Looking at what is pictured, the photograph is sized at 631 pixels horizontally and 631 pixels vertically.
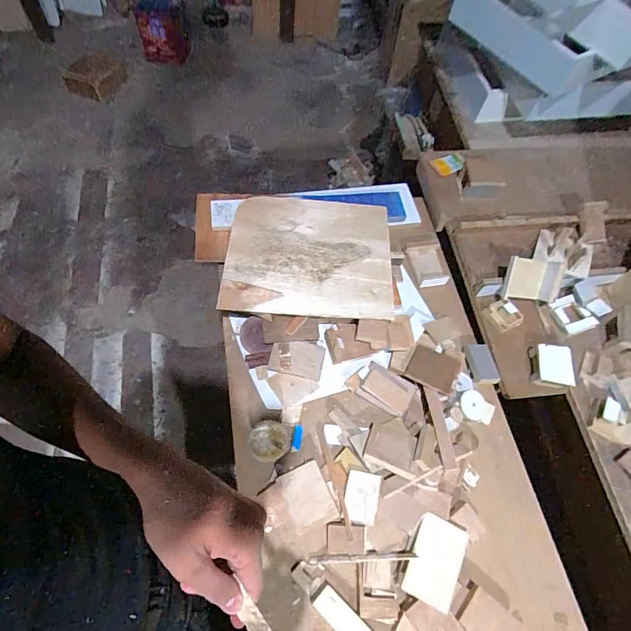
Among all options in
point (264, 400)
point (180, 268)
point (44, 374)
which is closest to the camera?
point (44, 374)

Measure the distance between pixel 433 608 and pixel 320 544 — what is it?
7.39 inches

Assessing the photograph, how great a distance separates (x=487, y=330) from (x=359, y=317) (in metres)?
0.28

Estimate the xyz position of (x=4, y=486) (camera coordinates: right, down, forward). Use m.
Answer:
(-0.272, 0.150, 0.311)

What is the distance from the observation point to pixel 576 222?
93.8cm

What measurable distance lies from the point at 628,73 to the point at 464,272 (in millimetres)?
604

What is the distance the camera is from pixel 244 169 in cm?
199.3

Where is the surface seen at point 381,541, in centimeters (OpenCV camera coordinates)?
(10.6, 36.9, 60.3)

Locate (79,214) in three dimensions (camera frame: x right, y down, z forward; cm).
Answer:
(-104.0, -43.7, 170.1)

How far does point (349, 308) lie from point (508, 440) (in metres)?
0.40

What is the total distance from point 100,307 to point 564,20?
1713mm

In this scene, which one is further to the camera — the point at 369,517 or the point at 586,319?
the point at 586,319

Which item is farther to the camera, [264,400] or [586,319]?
[586,319]

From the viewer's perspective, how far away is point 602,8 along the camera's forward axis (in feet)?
2.86

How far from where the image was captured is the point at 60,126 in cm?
168.2

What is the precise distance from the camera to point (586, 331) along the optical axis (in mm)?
820

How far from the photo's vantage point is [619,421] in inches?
28.21

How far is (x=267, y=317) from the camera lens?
75.3 cm

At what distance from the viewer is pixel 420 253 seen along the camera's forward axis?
0.92m

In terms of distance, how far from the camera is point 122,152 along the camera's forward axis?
1.81m

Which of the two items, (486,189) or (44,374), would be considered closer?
(44,374)

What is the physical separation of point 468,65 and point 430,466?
1.10 m

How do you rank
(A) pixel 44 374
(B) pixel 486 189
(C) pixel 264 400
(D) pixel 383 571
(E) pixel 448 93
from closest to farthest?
(A) pixel 44 374 → (D) pixel 383 571 → (C) pixel 264 400 → (B) pixel 486 189 → (E) pixel 448 93
